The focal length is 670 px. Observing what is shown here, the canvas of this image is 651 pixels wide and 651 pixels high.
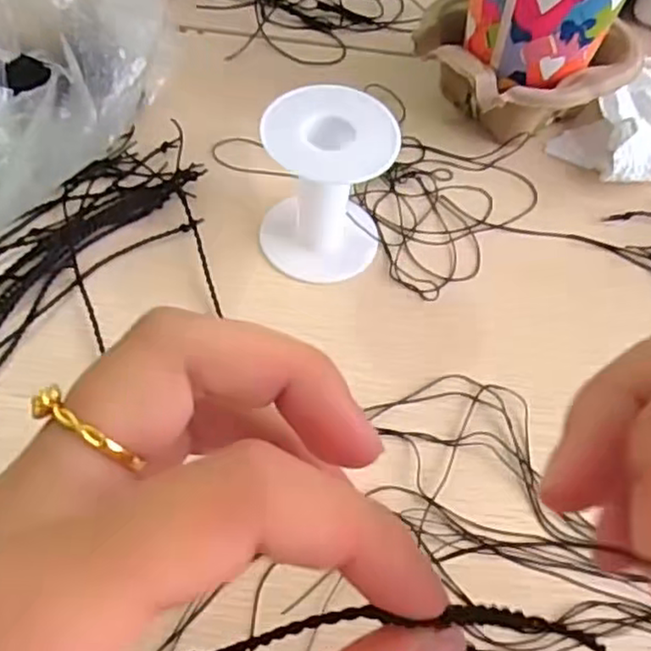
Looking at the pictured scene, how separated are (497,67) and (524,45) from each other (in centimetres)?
1.9

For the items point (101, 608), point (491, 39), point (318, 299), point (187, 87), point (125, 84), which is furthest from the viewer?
point (187, 87)

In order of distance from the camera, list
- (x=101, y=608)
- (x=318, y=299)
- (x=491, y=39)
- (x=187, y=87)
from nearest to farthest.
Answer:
(x=101, y=608) < (x=318, y=299) < (x=491, y=39) < (x=187, y=87)

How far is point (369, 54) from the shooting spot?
42.5 centimetres

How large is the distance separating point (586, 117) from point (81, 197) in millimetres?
288

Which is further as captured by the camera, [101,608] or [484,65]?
[484,65]

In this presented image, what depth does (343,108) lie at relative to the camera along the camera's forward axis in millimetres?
288

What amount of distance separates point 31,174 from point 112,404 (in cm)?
21.6

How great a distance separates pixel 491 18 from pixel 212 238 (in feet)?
0.595

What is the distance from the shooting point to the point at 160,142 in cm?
36.3

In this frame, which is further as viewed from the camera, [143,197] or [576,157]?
[576,157]

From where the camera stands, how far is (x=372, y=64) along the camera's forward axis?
419 mm

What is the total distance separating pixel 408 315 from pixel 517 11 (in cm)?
16.0

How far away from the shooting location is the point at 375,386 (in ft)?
0.951

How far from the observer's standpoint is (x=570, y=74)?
0.355 meters

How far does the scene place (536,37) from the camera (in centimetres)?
33.5

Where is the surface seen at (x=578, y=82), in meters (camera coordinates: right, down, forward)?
(0.131, -0.126, 0.348)

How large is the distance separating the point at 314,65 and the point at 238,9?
69mm

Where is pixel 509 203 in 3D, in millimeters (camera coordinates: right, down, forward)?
(99, -65, 359)

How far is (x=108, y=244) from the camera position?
1.054ft

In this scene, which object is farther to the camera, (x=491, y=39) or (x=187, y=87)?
(x=187, y=87)

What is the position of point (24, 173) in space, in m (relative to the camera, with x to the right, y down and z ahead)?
(-0.132, -0.067, 0.294)

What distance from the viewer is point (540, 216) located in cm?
35.4
